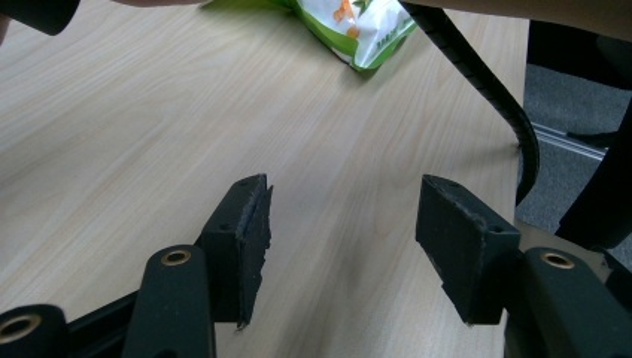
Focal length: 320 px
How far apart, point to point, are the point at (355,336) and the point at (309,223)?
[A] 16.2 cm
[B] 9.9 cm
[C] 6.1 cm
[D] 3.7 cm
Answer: C
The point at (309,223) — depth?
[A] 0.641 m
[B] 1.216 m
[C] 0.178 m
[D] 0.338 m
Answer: C
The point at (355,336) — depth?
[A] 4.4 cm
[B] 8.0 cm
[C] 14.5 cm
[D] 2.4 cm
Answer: C
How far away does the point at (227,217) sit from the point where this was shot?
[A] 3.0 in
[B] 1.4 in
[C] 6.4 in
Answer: A
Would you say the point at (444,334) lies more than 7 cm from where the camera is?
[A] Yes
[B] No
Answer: A
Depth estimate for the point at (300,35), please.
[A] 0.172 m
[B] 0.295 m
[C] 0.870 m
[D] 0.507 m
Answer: B
